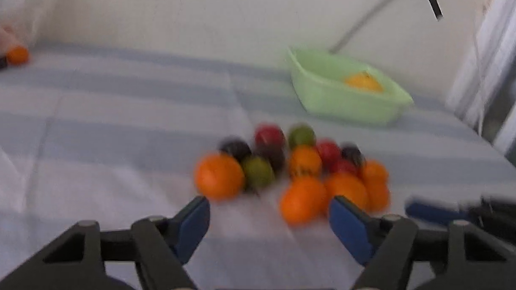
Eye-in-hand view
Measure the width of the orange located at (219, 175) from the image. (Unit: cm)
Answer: Approximately 3.8 centimetres
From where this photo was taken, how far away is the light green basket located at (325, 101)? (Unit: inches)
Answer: Approximately 16.0 inches
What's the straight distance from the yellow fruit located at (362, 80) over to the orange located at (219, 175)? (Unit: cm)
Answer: Approximately 27.4 centimetres
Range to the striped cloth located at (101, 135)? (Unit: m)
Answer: Approximately 0.260 metres
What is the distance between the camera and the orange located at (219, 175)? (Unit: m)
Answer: Approximately 0.227 metres
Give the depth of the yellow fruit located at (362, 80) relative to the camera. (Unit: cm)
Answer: Approximately 42.3 centimetres
